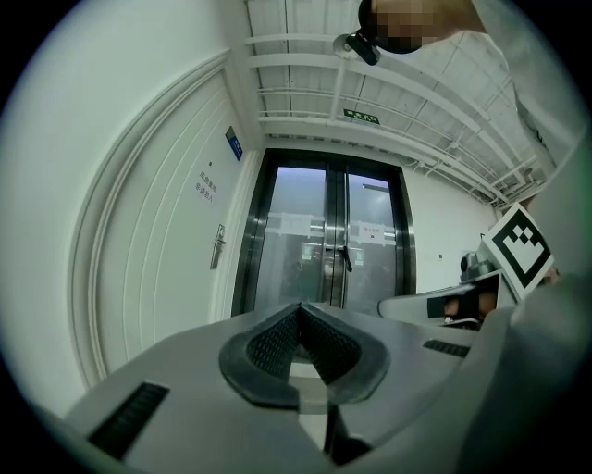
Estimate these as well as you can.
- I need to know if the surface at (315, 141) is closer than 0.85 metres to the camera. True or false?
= False
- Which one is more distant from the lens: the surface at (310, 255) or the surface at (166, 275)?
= surface at (310, 255)
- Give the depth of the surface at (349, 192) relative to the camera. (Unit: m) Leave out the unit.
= 1.54
